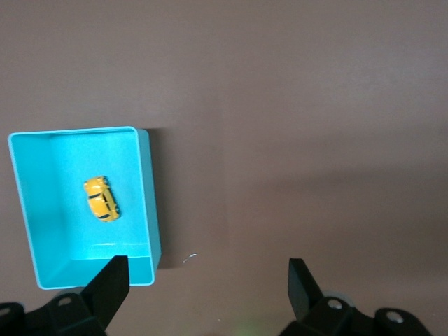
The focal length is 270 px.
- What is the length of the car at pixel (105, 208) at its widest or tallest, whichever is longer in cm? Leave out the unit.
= 10.5
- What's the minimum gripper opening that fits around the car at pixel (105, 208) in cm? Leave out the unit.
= 5.2
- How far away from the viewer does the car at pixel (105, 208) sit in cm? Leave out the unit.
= 59.6
